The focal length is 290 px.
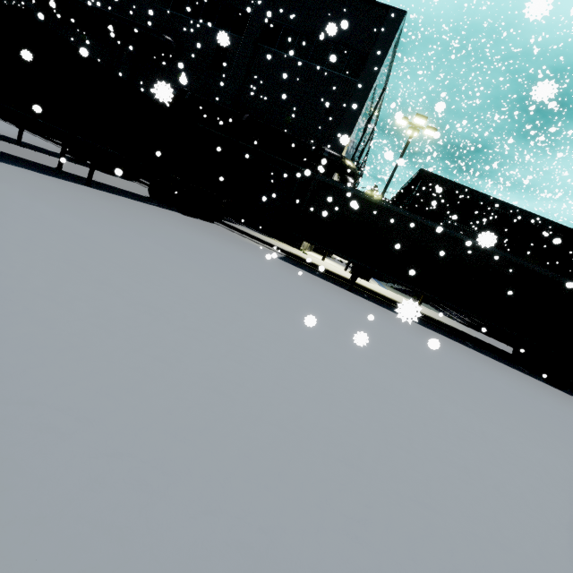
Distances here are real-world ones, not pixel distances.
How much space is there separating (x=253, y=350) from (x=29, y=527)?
2498 millimetres

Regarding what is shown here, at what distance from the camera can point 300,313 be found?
605 centimetres

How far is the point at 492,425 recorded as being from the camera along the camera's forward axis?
467cm

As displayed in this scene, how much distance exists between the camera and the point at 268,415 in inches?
101

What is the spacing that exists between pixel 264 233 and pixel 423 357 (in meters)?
15.2

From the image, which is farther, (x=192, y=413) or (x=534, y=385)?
(x=534, y=385)

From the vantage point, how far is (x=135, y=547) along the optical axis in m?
1.32

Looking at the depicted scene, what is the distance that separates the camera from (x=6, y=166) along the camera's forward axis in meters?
7.39

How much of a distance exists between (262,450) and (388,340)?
18.7 ft

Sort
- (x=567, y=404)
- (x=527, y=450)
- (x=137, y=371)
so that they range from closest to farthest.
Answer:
(x=137, y=371)
(x=527, y=450)
(x=567, y=404)

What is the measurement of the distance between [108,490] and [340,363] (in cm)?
345

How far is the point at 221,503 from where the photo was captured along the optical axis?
1.66 meters

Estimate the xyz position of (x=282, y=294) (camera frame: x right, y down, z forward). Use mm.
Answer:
(-99, 187, 7047)

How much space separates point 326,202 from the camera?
12328 mm

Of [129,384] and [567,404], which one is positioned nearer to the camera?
[129,384]

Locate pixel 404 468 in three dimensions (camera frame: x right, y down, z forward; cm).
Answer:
(110, 170, 267)

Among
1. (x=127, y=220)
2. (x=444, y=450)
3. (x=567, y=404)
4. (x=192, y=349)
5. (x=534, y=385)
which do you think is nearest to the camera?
(x=192, y=349)

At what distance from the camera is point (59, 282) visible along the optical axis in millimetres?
3188

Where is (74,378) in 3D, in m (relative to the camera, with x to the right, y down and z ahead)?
(-1.52, 0.66, 2.06)

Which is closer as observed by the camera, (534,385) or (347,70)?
(534,385)

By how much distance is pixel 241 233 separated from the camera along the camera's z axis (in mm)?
15664

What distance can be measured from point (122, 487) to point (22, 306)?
6.54 ft

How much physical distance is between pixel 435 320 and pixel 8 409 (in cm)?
1561
